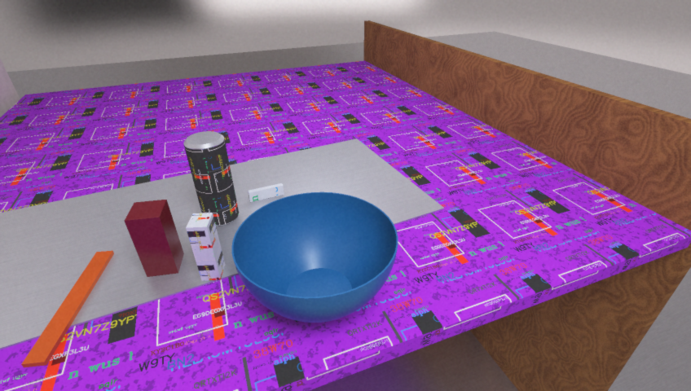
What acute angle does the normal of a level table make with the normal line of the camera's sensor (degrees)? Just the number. 57
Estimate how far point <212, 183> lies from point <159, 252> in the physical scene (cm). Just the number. 11.4
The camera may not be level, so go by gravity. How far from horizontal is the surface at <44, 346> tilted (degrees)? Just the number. 0
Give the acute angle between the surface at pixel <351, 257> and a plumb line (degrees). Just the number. 42
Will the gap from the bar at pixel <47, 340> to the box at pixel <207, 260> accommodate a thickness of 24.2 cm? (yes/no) no
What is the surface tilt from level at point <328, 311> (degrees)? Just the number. 75
